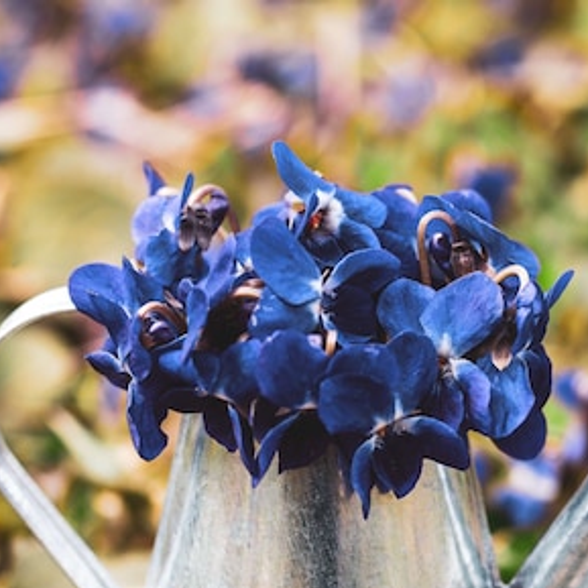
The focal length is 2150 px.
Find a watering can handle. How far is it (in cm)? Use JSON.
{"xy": [31, 491], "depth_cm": 27.5}
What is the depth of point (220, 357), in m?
0.240
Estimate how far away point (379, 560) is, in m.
0.255
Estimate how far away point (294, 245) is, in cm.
24.0
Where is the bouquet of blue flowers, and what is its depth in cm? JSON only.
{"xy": [326, 326], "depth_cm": 24.3}
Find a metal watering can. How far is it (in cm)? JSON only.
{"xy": [385, 586], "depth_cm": 25.6}
